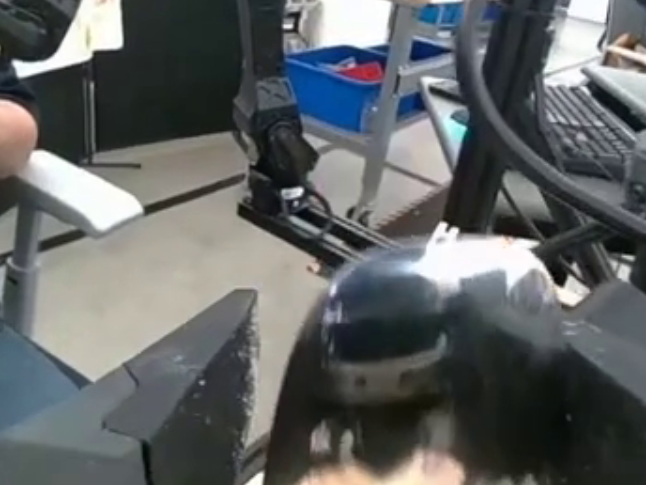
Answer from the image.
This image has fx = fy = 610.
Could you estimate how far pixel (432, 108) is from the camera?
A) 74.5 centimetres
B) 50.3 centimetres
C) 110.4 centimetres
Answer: C)
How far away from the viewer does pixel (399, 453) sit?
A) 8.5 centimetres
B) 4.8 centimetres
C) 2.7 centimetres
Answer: A)
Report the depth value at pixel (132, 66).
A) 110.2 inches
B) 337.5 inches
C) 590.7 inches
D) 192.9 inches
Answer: A)
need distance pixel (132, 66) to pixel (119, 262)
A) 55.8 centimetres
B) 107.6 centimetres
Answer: B)
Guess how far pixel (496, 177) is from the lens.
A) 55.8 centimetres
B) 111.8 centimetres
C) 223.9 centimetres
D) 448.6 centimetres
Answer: A)
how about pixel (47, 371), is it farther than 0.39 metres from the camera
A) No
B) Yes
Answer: B)
